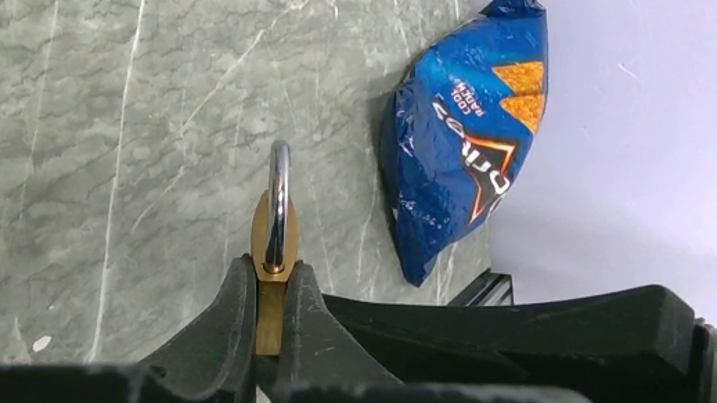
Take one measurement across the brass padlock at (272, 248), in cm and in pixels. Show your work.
Physical span ≈ 1.2 cm
Edge pixels: (251, 248), (296, 248)
Apparent span = 296 − 251 = 45 px
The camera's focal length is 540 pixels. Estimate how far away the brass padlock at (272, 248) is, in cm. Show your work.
Distance = focal length × physical span ÷ apparent span = 540 × 1.2 ÷ 45 = 14.4 cm
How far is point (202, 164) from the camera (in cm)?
29.8
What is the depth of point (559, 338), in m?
0.13
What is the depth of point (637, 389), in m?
0.12
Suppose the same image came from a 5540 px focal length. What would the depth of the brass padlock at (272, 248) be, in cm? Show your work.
Distance = focal length × physical span ÷ apparent span = 5540 × 1.2 ÷ 45 = 147.7 cm
